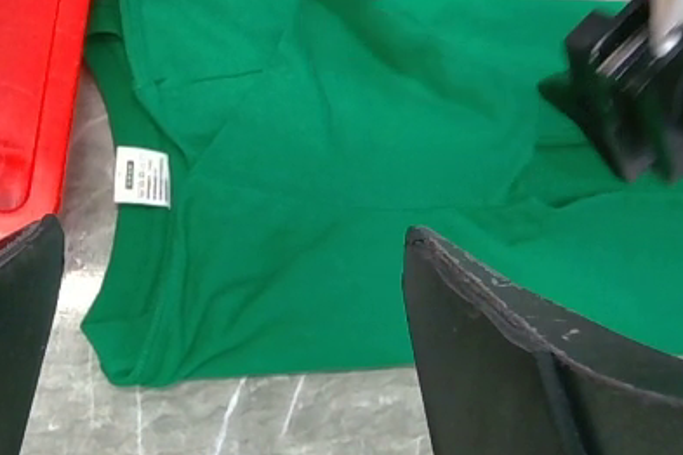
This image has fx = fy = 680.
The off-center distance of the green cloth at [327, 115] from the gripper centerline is 1.7 inches to the right.
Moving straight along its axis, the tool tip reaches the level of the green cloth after 7.7 inches.
